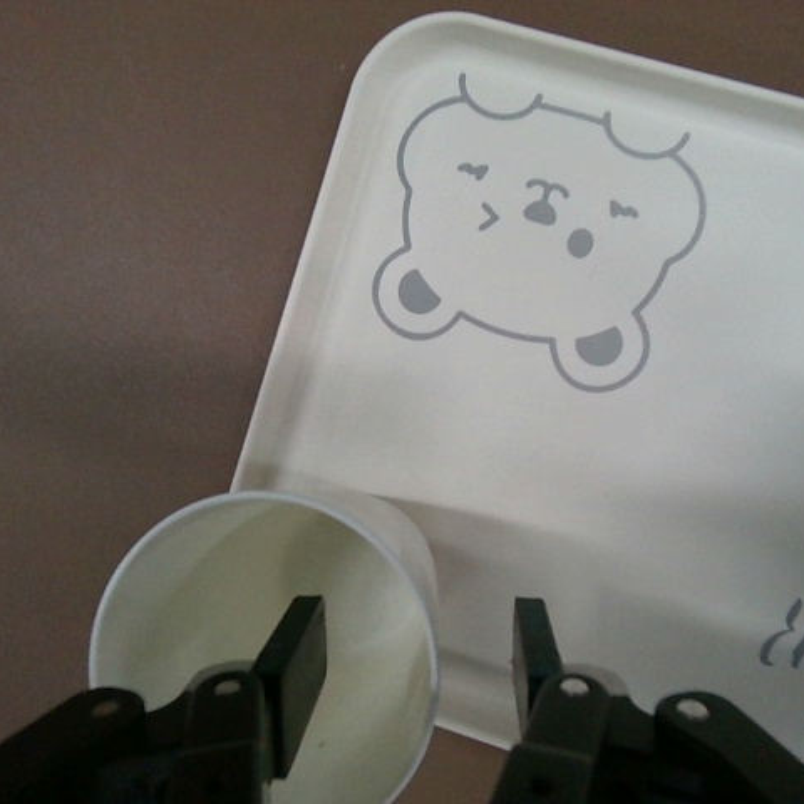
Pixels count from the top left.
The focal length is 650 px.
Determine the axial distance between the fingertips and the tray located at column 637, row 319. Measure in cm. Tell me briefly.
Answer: Something like 5.5 cm.
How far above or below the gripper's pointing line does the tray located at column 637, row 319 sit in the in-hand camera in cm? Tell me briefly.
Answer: The tray located at column 637, row 319 is 8.7 cm up.
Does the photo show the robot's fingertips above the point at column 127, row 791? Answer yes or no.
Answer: Yes.
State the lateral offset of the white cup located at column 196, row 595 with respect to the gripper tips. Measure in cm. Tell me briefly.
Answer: 5.7 cm to the left.
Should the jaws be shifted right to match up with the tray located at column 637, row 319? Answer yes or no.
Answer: Yes
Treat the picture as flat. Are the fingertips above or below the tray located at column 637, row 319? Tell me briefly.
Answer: In the picture, the fingertips are below the tray located at column 637, row 319.
